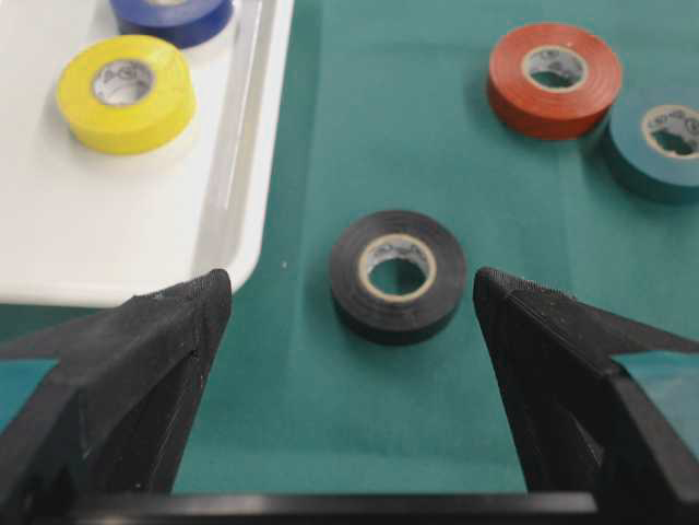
How wide does the hand have to open to take the black tape? (in centimeters) Roughly is fine. Format: JSON
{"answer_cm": 6}
Of the black tape and the teal tape roll near (653,125), which sits deeper in the scene? Format: JSON
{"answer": "teal tape roll"}
Judging from the image, how far is the black tape near (387,319) from the teal tape roll near (653,125)? (in centimeters) Roughly is fine. Format: JSON
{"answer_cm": 20}
